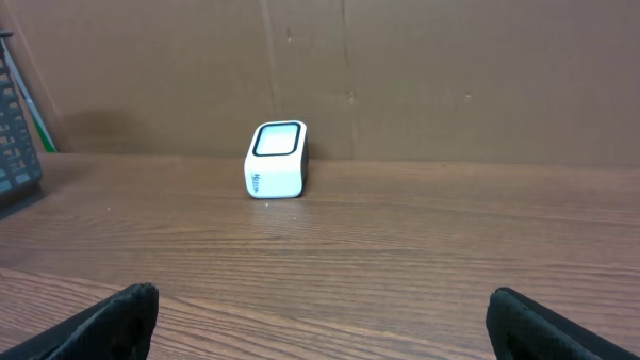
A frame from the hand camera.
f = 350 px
In terms of depth, which comes first from the camera: pixel (131, 292) or pixel (167, 289)?
Pixel (131, 292)
Which one is closer to the lens, pixel (617, 315) or pixel (187, 183), in this image?
Pixel (617, 315)
Is pixel (210, 44) nearer the camera than pixel (470, 245) is? (yes/no)
No
Compute the depth of pixel (311, 290) in camera coordinates.
About 35.7 centimetres
Estimate the true distance between pixel (210, 44) and pixel (470, 245).
About 56.6 centimetres
